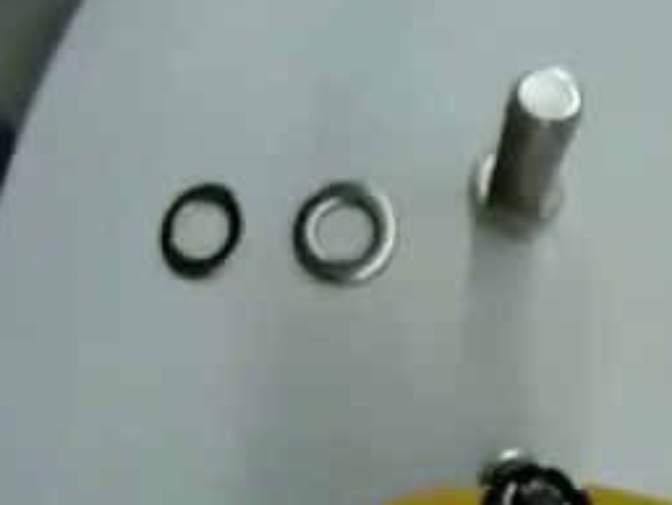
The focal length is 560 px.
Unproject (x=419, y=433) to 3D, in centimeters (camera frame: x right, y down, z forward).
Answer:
(2.4, 5.7, 16.8)

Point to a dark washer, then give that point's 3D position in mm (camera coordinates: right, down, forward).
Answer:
(205, 228), at (-49, -8, 203)

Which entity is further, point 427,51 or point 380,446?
point 427,51

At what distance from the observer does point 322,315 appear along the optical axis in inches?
7.31

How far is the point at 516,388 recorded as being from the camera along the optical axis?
0.17 meters

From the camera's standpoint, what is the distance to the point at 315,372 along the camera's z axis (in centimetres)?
18.0

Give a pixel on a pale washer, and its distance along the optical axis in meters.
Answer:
[346,228], 0.193 meters

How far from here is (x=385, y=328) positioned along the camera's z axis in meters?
0.18

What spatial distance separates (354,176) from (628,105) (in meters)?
0.11

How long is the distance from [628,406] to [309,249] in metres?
0.12

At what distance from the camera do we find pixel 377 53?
214mm

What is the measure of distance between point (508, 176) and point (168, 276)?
12.6cm

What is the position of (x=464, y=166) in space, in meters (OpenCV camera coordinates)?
(0.045, -0.031, 0.192)

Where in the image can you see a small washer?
(529, 501)

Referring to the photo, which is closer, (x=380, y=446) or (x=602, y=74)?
(x=380, y=446)

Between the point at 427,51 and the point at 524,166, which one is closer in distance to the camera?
the point at 524,166

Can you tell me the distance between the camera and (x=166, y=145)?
21.8 cm

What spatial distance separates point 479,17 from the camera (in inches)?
8.34

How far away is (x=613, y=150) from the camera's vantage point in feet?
0.60

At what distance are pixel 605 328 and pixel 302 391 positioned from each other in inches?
4.06
